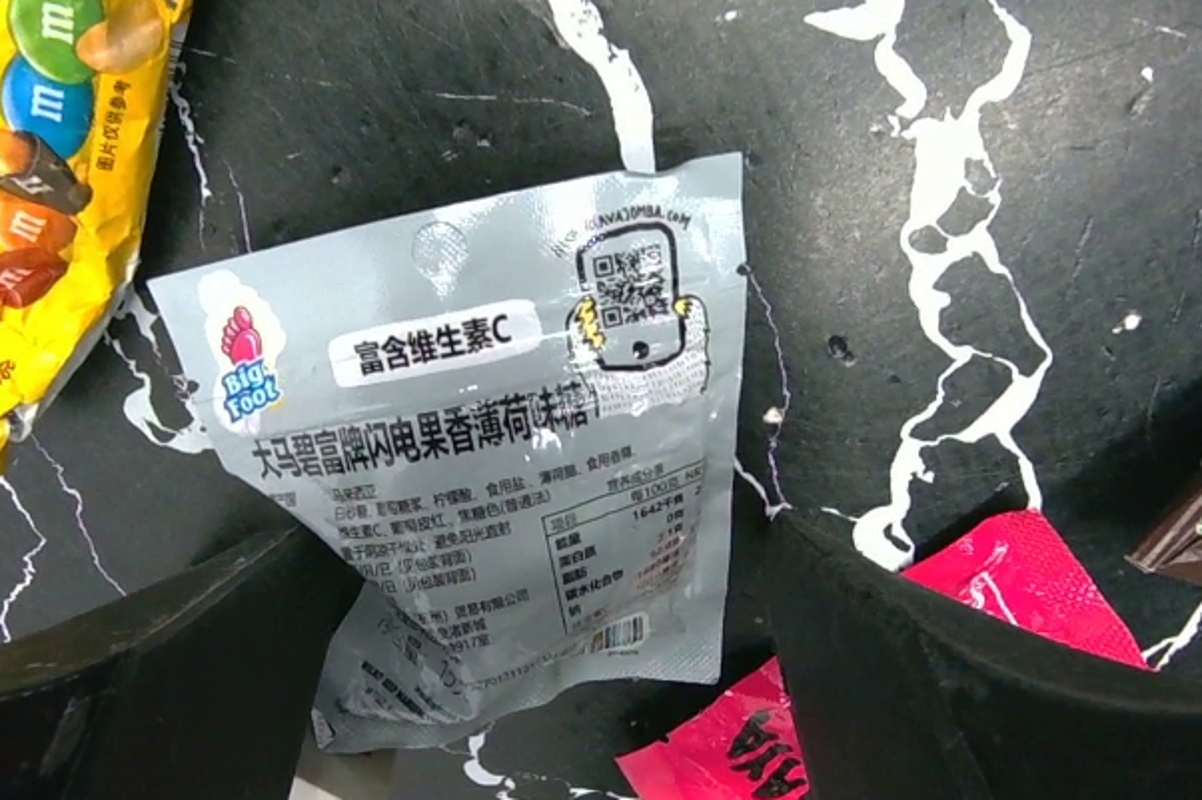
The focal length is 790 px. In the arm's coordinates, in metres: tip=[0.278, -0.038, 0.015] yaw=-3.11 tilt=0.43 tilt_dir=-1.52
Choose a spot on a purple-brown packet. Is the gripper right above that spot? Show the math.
Purple-brown packet: pixel (1175, 549)
Going straight down, the gripper lands at: (548, 529)
Error right in the image: about 0.105 m
Error up in the image: about 0.008 m, ignoring height (the point only appears below the landing spot because of the viewpoint)
Image right, in the arm's axes = (cos(yaw), sin(yaw)) = (cos(-3.11), sin(-3.11)) = (-1.000, -0.032)
Image up, in the arm's axes = (-sin(yaw), cos(yaw)) = (0.032, -1.000)
Move = error right * image right + error up * image up = 0.105 * (-1.000, -0.032) + 0.008 * (0.032, -1.000) = (-0.105, -0.011) m
New position = tip + move = (0.278, -0.038) + (-0.105, -0.011) = (0.173, -0.049) m
Length of the move = sqrt((-0.105)^2 + (-0.011)^2) = 0.106 m
Lined up (within 0.02 m)? 0.106 >= 0.02, so no
